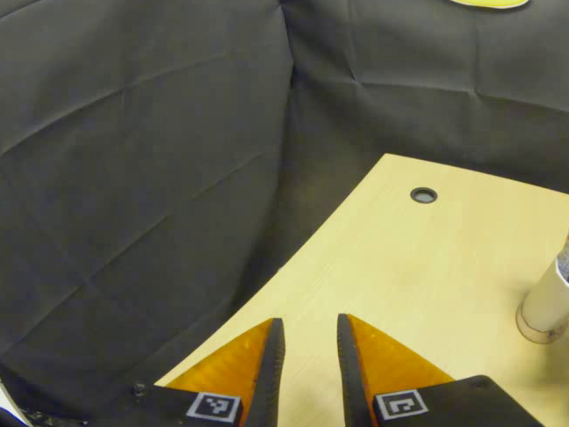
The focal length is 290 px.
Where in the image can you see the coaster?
[530,332]

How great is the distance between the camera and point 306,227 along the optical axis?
1.27 metres

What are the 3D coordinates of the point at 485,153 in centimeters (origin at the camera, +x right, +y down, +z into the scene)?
(58.5, -19.3, 64.2)

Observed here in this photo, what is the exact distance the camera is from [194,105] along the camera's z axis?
0.72m

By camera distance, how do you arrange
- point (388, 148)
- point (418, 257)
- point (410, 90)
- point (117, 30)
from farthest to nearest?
point (388, 148) > point (410, 90) > point (117, 30) > point (418, 257)

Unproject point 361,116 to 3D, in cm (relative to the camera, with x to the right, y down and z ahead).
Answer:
(25.4, -36.8, 85.3)

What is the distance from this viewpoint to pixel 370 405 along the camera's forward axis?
6.8 cm

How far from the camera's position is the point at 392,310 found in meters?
0.31

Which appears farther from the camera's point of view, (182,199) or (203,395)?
(182,199)

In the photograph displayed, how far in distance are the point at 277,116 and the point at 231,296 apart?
804mm

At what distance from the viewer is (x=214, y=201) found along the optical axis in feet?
2.92

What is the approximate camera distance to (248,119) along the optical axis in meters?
0.87

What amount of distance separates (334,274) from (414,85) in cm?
67.4

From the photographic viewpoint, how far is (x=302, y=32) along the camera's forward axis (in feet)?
2.54

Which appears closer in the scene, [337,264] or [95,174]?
[337,264]

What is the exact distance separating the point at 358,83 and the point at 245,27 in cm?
43.5

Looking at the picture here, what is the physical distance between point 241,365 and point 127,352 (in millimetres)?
938

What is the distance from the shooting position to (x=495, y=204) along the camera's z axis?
42.7 centimetres
